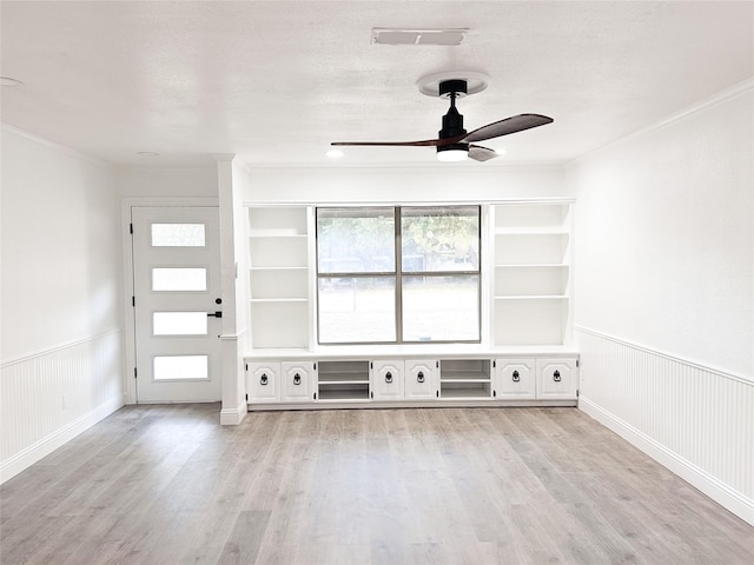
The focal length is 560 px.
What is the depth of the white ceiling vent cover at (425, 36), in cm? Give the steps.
Opposite edges: (371, 36), (464, 37)
Real size ≈ 38.4 cm
Size in pixels = √((464 - 371)² + (37 - 36)²) = 93 px
Depth = focal length · real size / size in pixels = 560 · 38.4 / 93 = 231.2 cm
